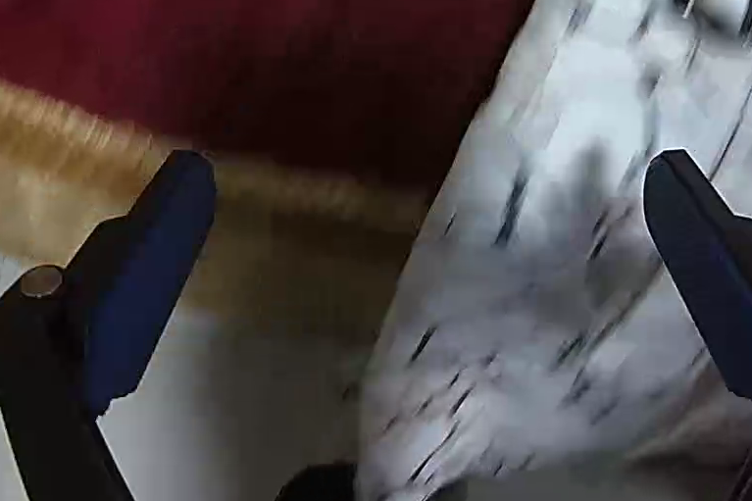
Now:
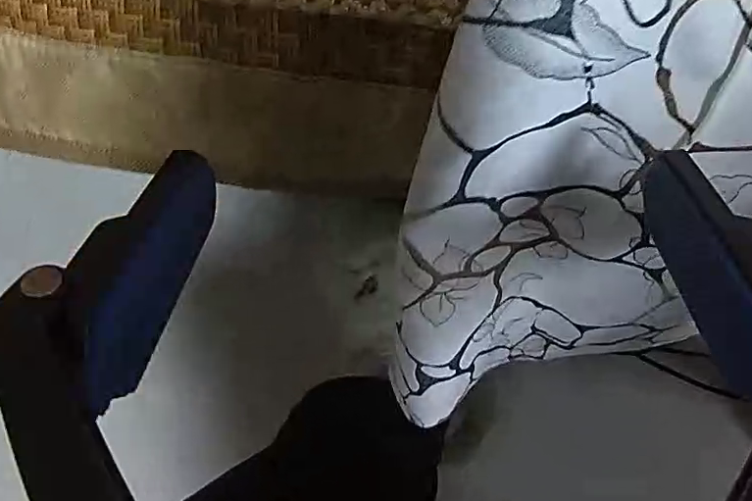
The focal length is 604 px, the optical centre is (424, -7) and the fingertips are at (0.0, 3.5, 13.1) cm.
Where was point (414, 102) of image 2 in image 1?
[384, 273]
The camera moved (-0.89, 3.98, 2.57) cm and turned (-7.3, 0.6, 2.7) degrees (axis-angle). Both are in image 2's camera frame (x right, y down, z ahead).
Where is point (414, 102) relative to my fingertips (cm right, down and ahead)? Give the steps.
In image 1: (384, 273)
Lens distortion: too large to triangulate
Depth by eye ~ 17.7 cm
Right of the camera = (x - centre x) * depth / focal length = (414 - 424) * 17.7 / 604 = -0.3 cm
Down from the camera = (y - centre y) * depth / focal length = (102 - (-7)) * 17.7 / 604 = 3.2 cm
From the fingertips = (right, down, depth) - fingertips = (-0.3, 3.2, 17.7) - (0.0, 3.5, 13.1) = (-0.3, -0.3, 4.6) cm
Is that point where the fingertips would close? no
